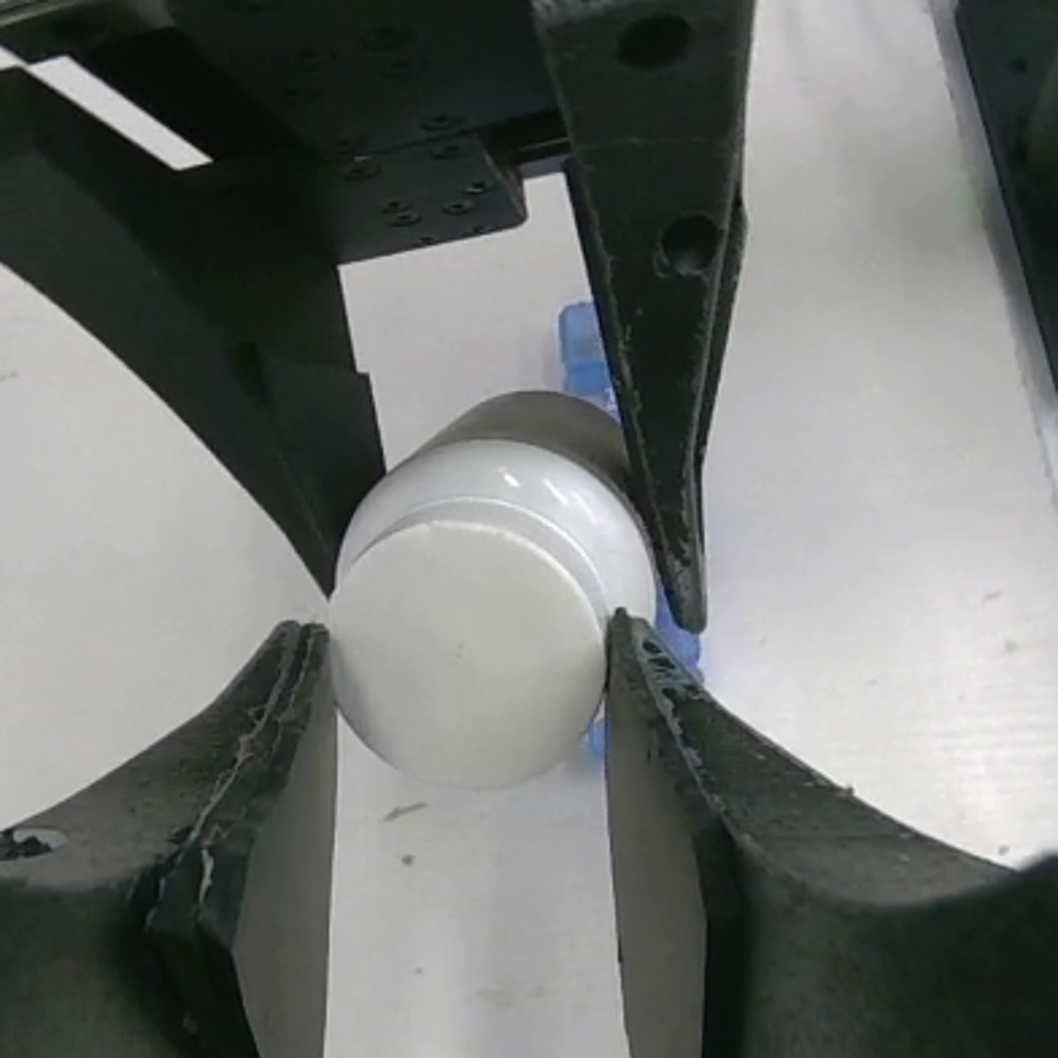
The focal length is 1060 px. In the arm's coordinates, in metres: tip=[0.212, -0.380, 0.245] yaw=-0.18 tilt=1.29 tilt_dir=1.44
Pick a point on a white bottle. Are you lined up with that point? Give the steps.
White bottle: at (495, 551)
Spot straight below the gripper: (482, 648)
Offset right in the picture ≈ 0.005 m
Offset up in the picture ≈ 0.008 m
Picture right, in the arm's axes = (cos(yaw), sin(yaw)) = (cos(-0.18), sin(-0.18)) = (0.984, -0.179)
Picture up, in the arm's axes = (-sin(yaw), cos(yaw)) = (0.179, 0.984)
Move = offset right × picture right + offset up × picture up = 0.005 × (0.984, -0.179) + 0.008 × (0.179, 0.984) = (0.006, 0.007) m
Target = tip + move = (0.212, -0.380) + (0.006, 0.007) = (0.218, -0.373) m
Distance to move = √(0.006² + 0.007²) = 0.009 m
Lined up (within 0.02 m)? 0.009 < 0.02, so yes
